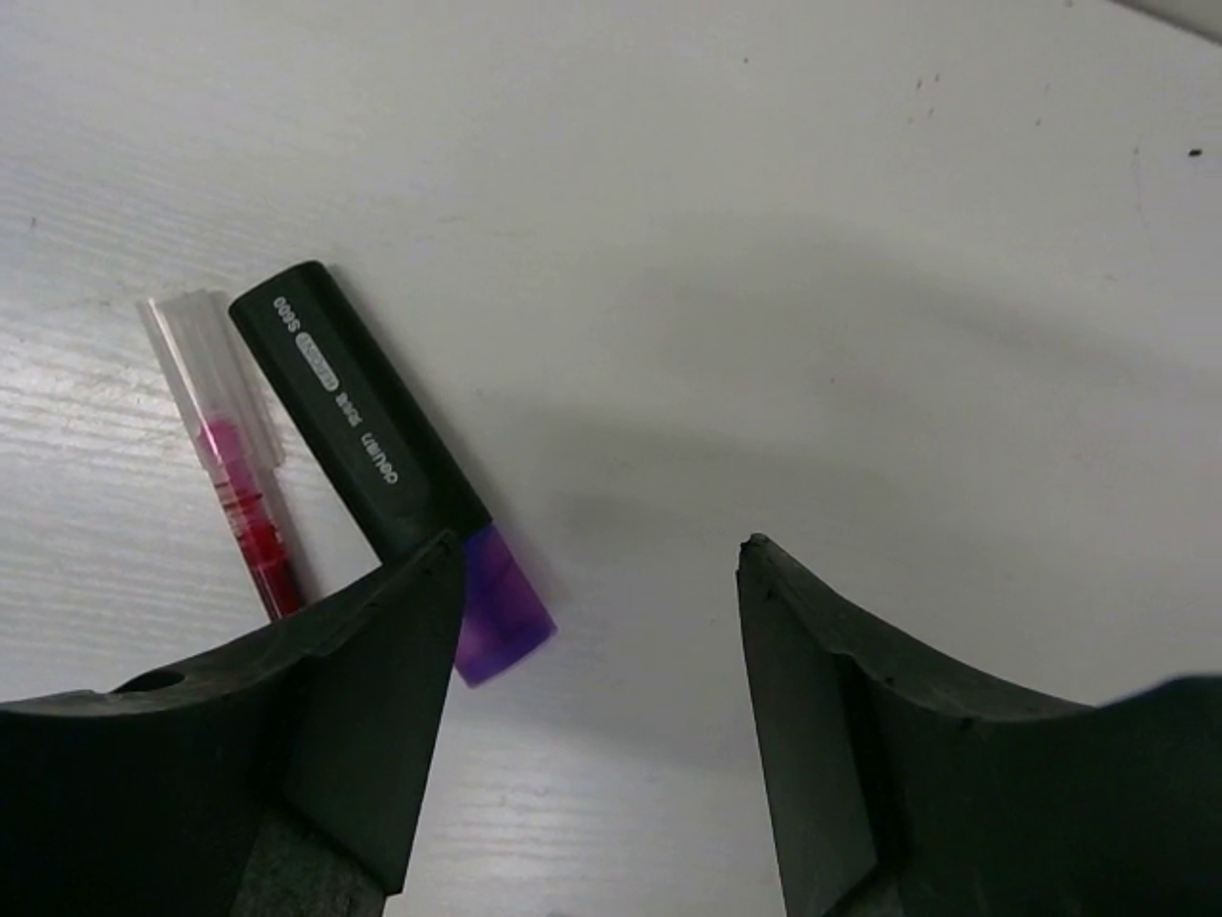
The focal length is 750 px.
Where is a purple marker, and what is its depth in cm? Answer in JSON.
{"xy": [363, 425], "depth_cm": 16.7}
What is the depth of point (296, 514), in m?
0.179
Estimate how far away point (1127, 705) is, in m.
0.038
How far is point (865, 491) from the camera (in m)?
0.206
